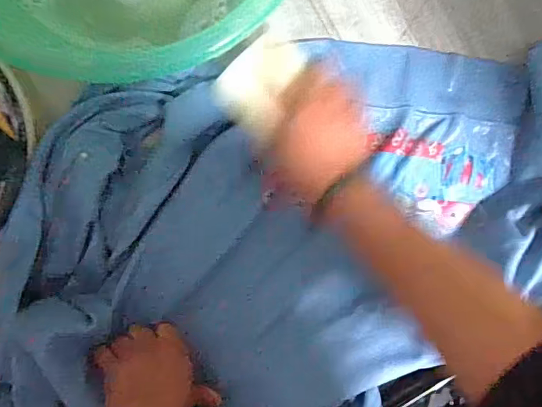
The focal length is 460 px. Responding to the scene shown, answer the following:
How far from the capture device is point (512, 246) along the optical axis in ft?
1.420

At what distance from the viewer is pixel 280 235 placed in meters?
0.470

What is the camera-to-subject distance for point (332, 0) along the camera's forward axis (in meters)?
0.466

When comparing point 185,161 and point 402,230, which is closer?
point 402,230

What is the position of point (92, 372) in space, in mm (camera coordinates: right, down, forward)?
(-163, 157, 440)

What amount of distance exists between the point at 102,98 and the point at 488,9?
404 mm

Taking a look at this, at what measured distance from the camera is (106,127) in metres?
0.454

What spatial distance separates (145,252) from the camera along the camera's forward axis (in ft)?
1.499

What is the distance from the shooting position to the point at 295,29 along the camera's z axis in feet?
1.513

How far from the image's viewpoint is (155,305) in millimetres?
463

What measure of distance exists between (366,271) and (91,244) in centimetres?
26.6

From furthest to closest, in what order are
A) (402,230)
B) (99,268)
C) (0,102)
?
(99,268) > (0,102) > (402,230)

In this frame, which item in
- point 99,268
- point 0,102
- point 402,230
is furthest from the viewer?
point 99,268

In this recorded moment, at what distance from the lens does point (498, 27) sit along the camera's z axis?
1.524 feet

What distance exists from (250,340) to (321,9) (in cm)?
34.7

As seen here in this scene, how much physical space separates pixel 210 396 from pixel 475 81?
428 millimetres

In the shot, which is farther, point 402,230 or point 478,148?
point 478,148

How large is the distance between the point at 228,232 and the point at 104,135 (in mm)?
150

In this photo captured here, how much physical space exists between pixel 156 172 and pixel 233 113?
0.305ft

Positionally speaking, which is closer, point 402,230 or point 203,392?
point 402,230

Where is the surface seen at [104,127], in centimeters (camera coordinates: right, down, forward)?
(-15.7, -7.3, 45.4)

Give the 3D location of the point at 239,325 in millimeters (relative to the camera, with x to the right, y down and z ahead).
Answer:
(-30, 125, 473)

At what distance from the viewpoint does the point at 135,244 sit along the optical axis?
1.490 ft
